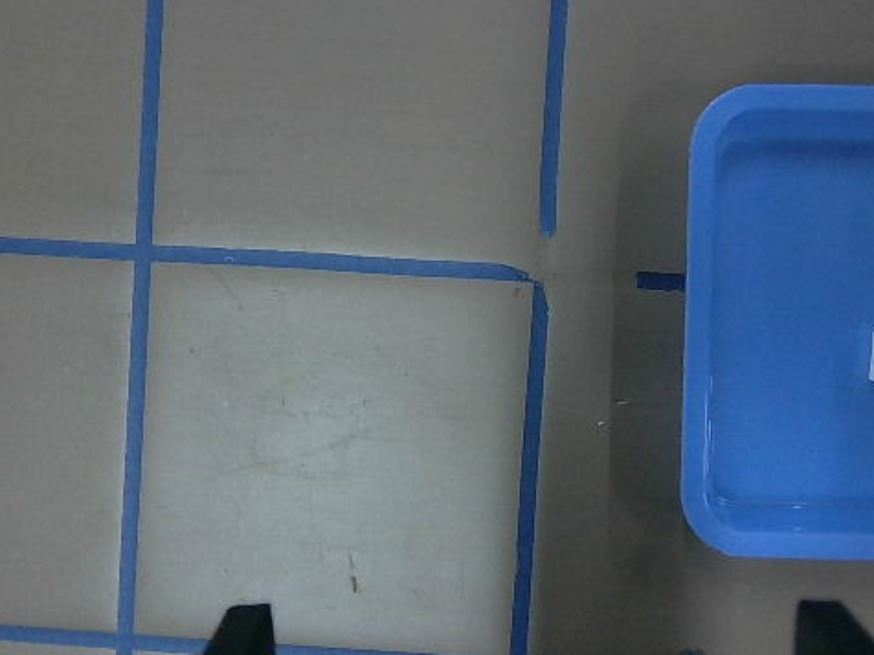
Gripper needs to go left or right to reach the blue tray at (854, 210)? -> right
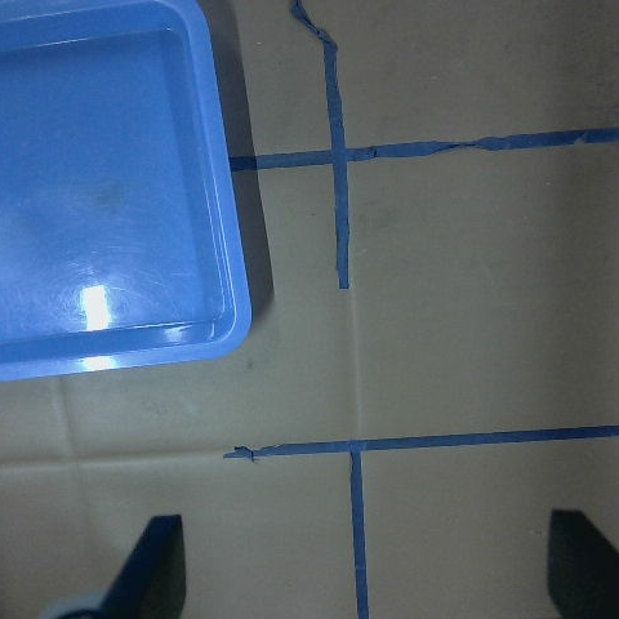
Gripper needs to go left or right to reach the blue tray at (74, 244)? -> left
